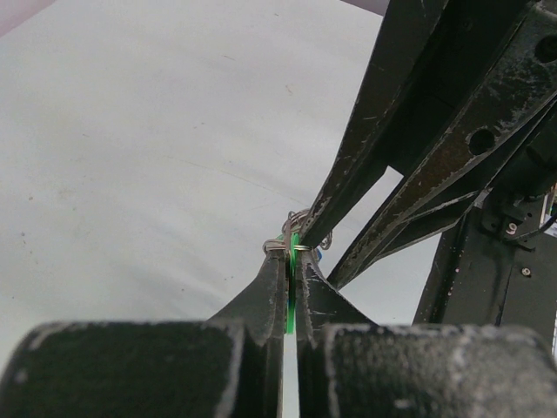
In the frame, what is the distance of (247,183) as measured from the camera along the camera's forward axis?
1.563 feet

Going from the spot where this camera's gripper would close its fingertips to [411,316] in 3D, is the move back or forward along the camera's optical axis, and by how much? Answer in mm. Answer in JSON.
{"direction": "forward", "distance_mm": 253}

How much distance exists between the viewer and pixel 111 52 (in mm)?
582

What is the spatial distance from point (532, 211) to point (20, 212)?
0.620 meters

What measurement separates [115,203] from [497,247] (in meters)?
0.463

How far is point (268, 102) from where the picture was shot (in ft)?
1.795

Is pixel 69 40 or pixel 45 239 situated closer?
pixel 45 239

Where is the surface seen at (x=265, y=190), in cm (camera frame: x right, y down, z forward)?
(-1.5, -2.3, 47.3)

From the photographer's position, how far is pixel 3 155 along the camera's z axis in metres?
0.479

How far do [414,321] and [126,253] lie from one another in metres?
0.325

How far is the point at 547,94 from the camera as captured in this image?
0.360ft

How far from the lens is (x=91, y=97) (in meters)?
0.535

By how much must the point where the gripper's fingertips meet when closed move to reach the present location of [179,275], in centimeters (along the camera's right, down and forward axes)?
(-11.3, 5.3, 26.4)

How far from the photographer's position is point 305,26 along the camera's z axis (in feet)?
2.102

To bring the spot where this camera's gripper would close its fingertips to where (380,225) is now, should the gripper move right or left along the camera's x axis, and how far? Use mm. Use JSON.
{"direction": "right", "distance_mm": 33}

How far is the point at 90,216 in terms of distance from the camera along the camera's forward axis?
17.45 inches

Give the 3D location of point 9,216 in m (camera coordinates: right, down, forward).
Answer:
(-0.306, 0.008, 0.438)

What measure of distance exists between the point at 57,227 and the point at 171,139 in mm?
172

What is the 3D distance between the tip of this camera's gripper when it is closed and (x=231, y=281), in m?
0.275

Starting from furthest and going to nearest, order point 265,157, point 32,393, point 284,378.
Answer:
point 265,157 > point 284,378 > point 32,393

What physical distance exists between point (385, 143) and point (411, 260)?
319 mm

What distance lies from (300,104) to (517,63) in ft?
1.485

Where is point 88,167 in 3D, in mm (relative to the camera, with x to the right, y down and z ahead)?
(-236, -51, 477)

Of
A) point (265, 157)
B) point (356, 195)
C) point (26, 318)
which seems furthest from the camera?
point (265, 157)

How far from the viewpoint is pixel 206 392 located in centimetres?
3.1

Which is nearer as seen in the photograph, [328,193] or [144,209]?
[328,193]

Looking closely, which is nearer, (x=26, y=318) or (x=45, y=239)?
(x=26, y=318)
